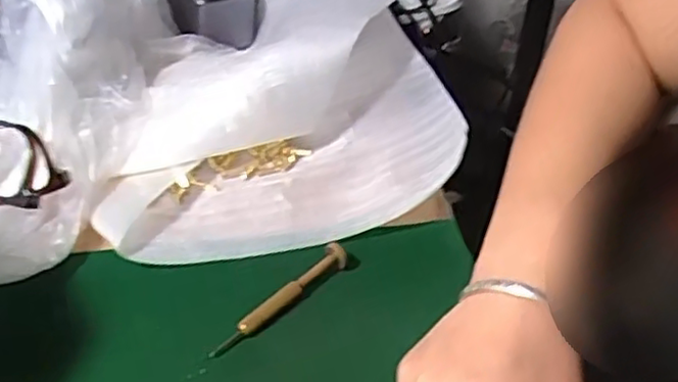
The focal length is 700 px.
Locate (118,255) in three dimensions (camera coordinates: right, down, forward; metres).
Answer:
(-0.128, 0.038, 0.397)

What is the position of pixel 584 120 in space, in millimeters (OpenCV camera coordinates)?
(120, -34, 349)

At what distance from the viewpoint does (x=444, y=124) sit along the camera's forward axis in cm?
45.3

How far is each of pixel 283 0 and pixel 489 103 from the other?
41.17 inches

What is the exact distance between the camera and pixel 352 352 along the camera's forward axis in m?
0.363

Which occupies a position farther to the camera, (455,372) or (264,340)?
(264,340)

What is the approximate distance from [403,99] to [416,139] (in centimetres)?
4.0

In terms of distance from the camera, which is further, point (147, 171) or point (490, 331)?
point (147, 171)

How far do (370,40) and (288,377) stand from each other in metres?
0.230

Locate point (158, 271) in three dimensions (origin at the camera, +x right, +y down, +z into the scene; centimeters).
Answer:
(-10.5, 4.7, 40.1)

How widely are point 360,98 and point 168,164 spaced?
13.8 cm

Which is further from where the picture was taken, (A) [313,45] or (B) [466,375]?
(A) [313,45]

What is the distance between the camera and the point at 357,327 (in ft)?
1.233

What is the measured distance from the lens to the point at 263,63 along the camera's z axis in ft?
1.473

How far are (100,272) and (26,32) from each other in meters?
0.171

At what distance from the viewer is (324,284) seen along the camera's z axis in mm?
394

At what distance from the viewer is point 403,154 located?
1.480 ft

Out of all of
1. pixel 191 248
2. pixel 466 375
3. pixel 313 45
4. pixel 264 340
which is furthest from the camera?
pixel 313 45

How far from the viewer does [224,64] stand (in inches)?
18.50

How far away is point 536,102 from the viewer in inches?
14.91

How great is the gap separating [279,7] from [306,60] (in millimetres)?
110

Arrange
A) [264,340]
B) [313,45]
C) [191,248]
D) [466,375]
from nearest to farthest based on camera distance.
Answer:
[466,375]
[264,340]
[191,248]
[313,45]

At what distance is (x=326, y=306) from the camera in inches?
15.23
